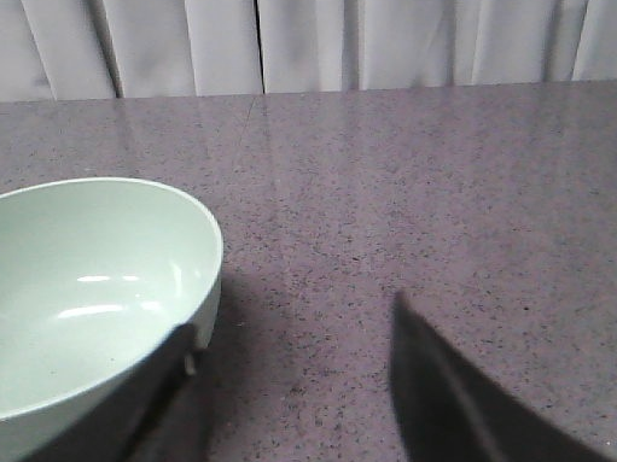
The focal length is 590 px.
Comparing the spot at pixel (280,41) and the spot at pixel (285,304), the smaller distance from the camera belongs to the spot at pixel (285,304).
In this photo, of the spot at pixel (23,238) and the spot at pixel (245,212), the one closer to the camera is the spot at pixel (23,238).
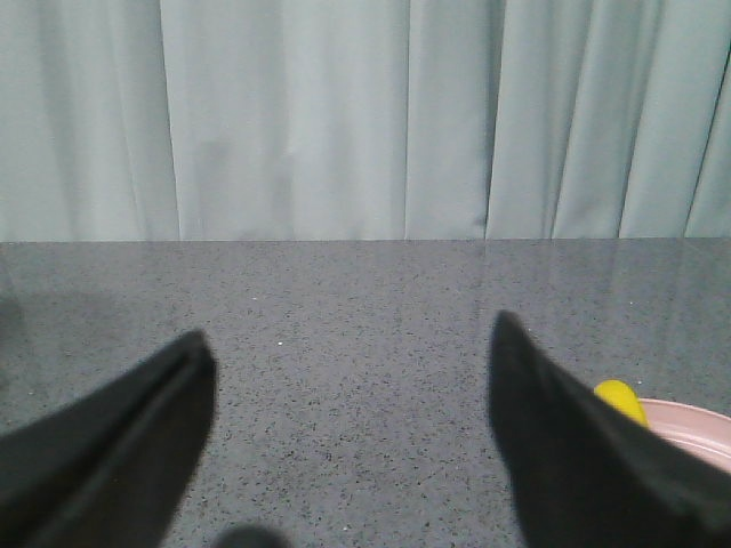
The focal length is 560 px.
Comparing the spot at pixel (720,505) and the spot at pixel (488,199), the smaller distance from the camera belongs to the spot at pixel (720,505).
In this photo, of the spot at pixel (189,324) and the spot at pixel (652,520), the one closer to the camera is the spot at pixel (652,520).
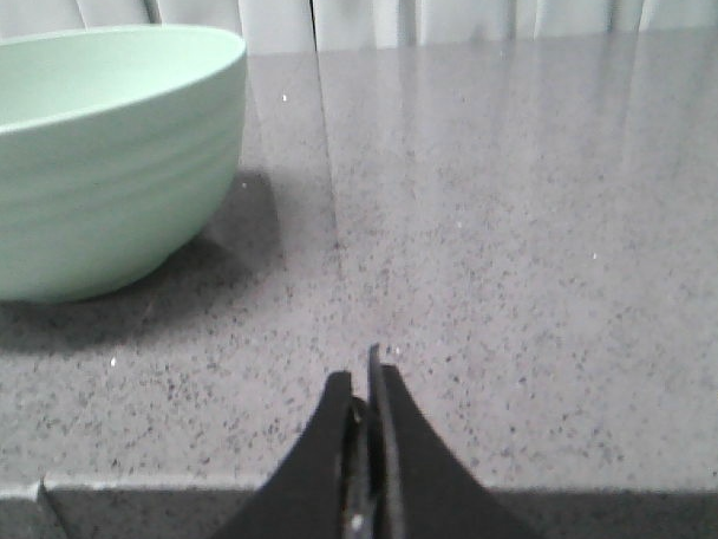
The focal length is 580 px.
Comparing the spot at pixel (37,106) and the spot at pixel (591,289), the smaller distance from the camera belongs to the spot at pixel (591,289).
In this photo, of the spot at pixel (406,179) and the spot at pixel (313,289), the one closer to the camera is the spot at pixel (313,289).
